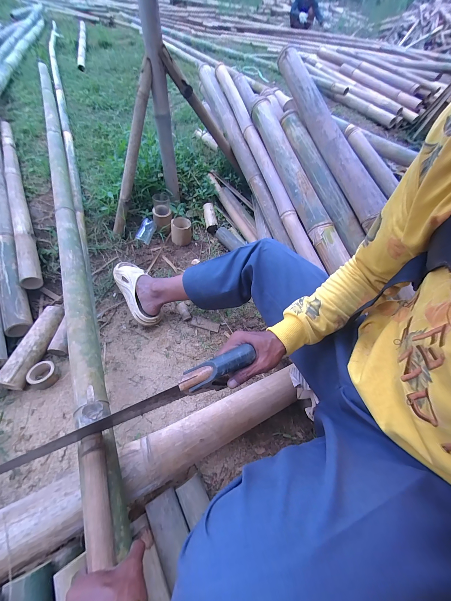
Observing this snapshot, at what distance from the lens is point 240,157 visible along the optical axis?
0.89 meters

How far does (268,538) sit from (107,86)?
235.1 centimetres

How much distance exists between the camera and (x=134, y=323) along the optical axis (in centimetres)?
72.9

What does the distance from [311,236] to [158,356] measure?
630mm

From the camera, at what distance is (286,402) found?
57.4cm

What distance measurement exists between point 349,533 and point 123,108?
200.0cm

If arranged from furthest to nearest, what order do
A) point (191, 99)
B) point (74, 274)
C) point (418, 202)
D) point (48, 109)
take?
point (48, 109) → point (191, 99) → point (74, 274) → point (418, 202)

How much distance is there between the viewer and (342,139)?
71.6 cm

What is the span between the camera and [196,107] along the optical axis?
0.80m

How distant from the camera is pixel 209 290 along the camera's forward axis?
0.61 metres

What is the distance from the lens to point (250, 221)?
1.00 meters

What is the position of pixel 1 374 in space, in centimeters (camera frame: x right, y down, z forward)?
(-55.3, 18.3, 54.8)

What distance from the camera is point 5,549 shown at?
1.020ft

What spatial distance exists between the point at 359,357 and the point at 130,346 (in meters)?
0.60

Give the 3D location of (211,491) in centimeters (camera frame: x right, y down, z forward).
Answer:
(-3.1, 41.9, 48.6)

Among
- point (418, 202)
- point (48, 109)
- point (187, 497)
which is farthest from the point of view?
point (48, 109)

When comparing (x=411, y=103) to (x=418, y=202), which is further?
(x=411, y=103)

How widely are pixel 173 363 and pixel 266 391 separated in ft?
0.91

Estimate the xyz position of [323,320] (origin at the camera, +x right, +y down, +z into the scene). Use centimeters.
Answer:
(16.6, 3.4, 37.7)

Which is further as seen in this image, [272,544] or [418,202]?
[418,202]

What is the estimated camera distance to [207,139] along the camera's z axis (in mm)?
1129

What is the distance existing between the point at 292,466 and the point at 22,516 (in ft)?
1.38

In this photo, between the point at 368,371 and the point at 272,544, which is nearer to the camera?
the point at 272,544
